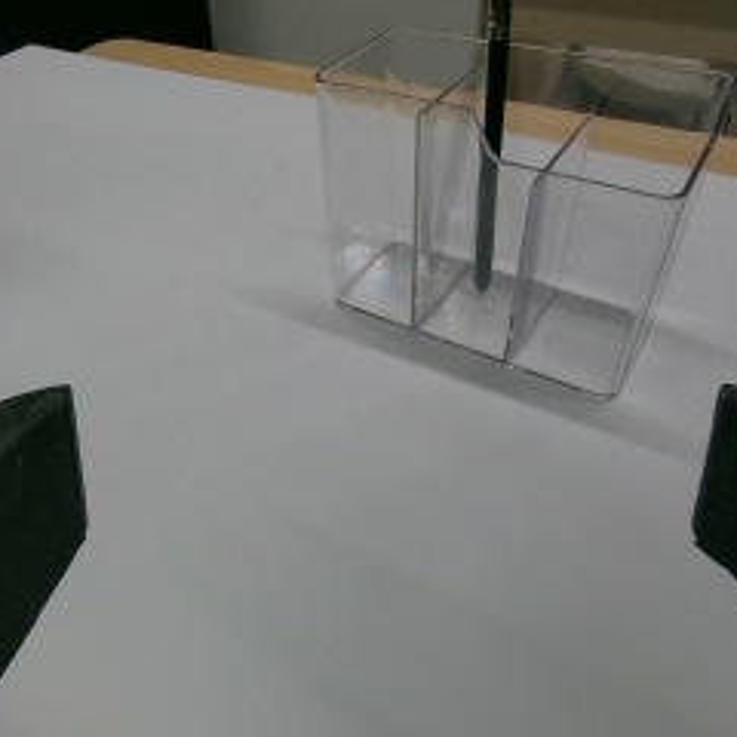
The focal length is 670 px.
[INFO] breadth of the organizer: 12.6 cm
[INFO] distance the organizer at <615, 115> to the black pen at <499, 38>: 5.0 cm
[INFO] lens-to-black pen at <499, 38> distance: 23.8 cm
